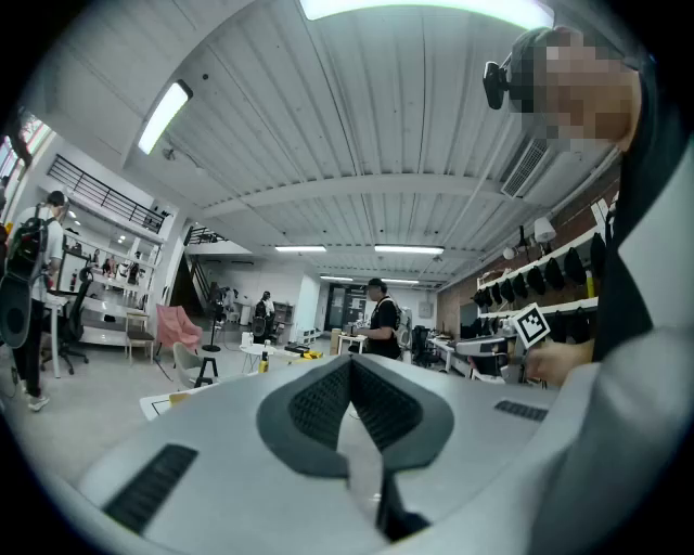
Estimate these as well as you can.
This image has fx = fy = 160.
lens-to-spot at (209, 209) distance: 2.59 m
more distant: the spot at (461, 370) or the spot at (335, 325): the spot at (335, 325)
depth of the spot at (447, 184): 1.54 m
